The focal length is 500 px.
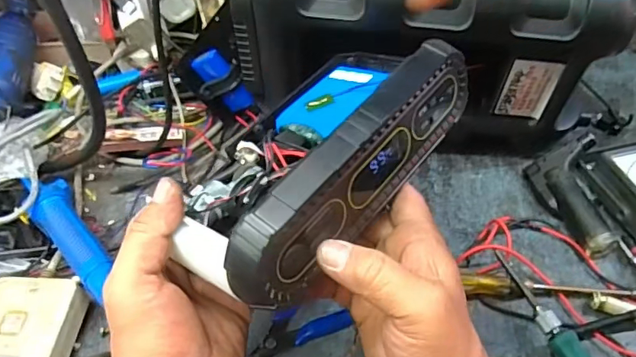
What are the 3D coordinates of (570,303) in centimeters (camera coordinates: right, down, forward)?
(21.6, 10.7, 41.7)

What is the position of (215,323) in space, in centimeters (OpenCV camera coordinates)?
(-6.3, 9.0, 31.7)

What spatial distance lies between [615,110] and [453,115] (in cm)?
32.3

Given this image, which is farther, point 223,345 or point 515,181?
point 515,181

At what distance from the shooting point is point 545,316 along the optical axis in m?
0.389

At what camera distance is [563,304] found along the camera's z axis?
0.416m

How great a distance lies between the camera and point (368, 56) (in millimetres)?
423

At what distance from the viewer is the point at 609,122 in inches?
21.98

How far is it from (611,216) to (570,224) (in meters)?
0.047

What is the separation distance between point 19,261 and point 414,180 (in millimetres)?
377

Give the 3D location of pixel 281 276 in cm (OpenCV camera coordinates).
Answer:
(-1.9, 5.2, 26.9)

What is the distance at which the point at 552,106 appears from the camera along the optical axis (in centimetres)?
46.4

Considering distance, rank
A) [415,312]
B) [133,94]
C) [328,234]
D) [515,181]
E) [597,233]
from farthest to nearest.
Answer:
[133,94] > [515,181] > [597,233] > [328,234] > [415,312]

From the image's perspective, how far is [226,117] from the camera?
1.869 ft

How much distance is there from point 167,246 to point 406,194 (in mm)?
154

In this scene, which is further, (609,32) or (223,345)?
(609,32)

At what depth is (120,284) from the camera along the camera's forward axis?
27.2 cm

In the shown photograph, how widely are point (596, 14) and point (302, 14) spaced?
0.230m

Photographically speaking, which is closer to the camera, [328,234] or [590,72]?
[328,234]

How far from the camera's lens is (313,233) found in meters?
0.279

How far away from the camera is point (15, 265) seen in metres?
0.447

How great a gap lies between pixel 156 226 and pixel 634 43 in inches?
26.95

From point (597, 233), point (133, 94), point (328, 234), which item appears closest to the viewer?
point (328, 234)
